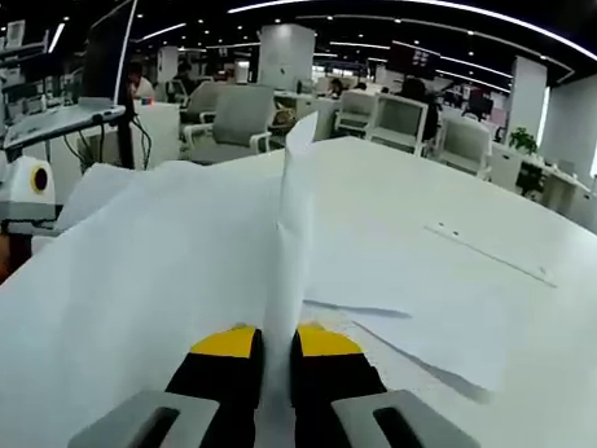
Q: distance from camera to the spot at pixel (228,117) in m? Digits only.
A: 2.0
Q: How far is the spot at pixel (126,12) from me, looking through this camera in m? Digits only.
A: 0.3
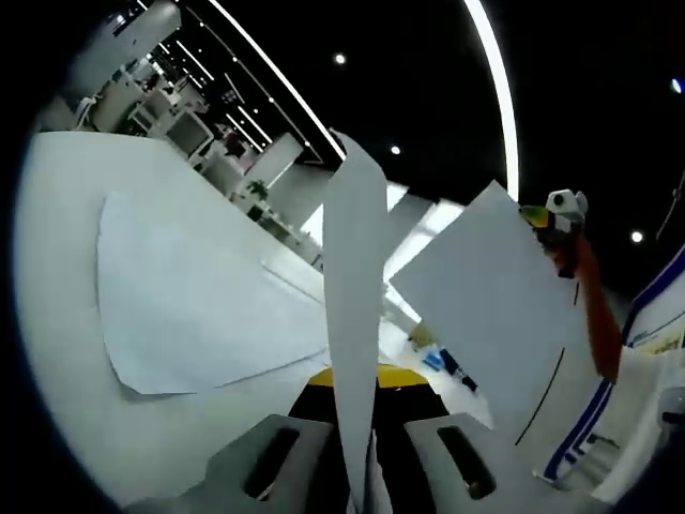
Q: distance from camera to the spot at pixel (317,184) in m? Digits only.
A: 5.5
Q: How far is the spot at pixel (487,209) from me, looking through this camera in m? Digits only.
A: 0.3
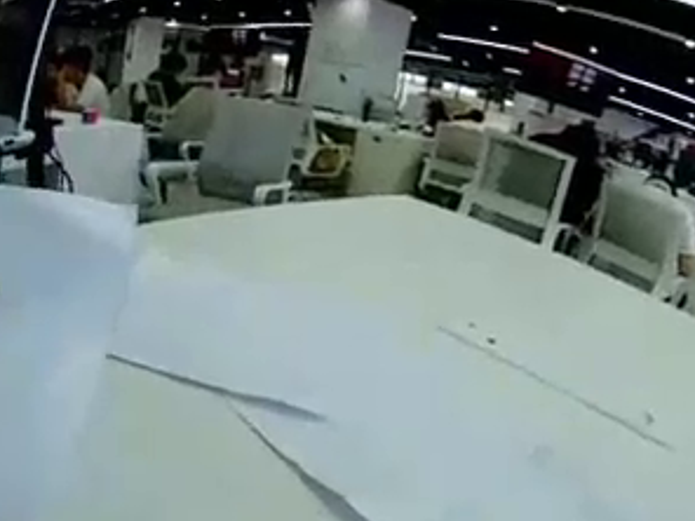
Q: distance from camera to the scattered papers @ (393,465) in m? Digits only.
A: 0.3
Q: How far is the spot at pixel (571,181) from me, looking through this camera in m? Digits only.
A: 2.3
